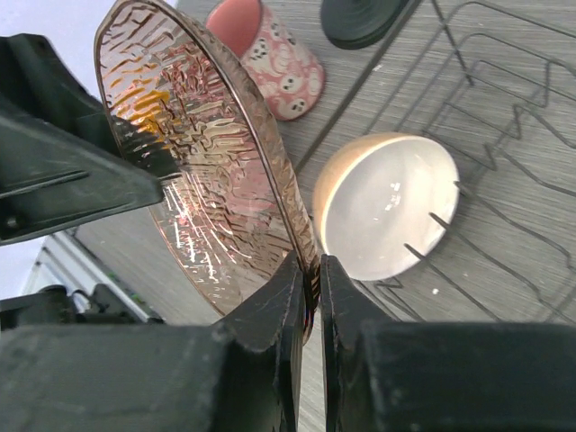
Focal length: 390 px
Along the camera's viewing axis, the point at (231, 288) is 7.6 in out.
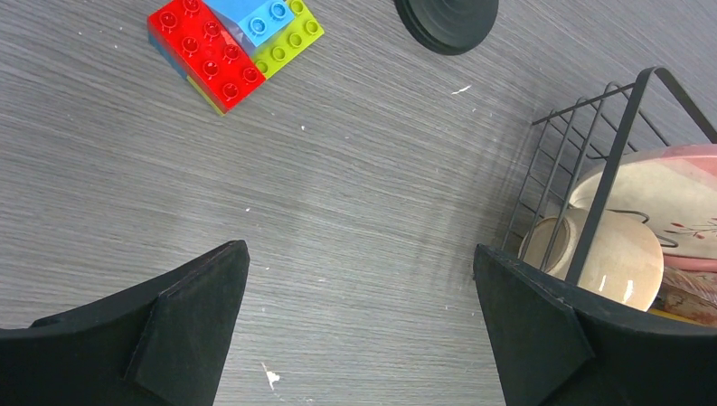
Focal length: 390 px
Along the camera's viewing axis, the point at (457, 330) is 14.6 in out.
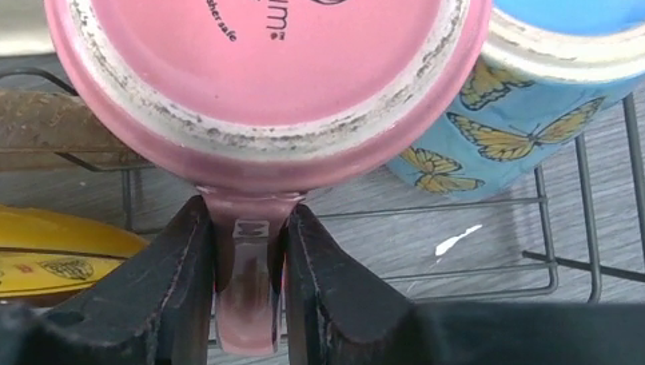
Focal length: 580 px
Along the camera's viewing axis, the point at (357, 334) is 2.6 in out.
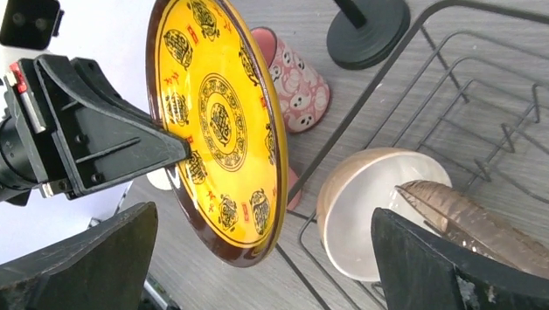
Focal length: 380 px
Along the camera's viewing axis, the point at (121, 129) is 10.2 in out.
